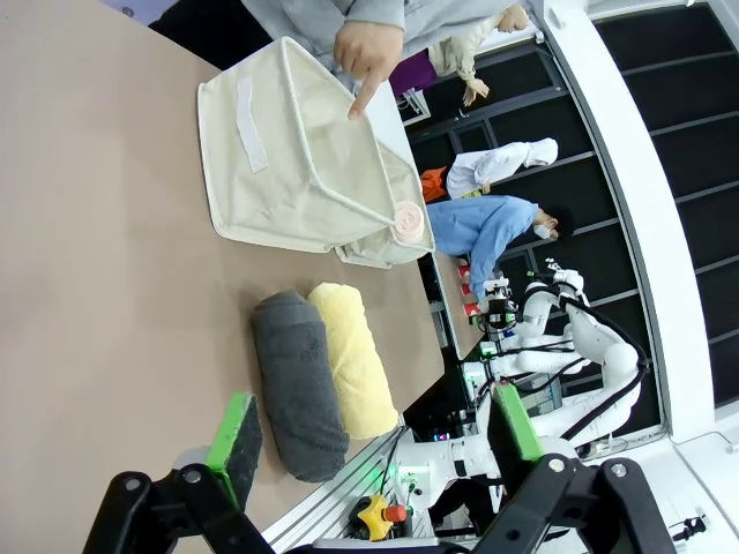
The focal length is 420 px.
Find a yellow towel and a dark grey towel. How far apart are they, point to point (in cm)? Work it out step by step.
Yellow towel: pixel (360, 381), depth ≈ 55.5 cm
Dark grey towel: pixel (298, 397), depth ≈ 42.4 cm
Offset across the image ≈ 6.4 cm
Depth offset = 55.5 - 42.4 = 13.1 cm
Total distance = √(offset across the image² + depth offset²) = √(6.4² + 13.1²) = 14.6 cm
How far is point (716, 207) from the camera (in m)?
3.042
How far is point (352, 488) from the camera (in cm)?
81.6
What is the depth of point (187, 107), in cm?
44.7
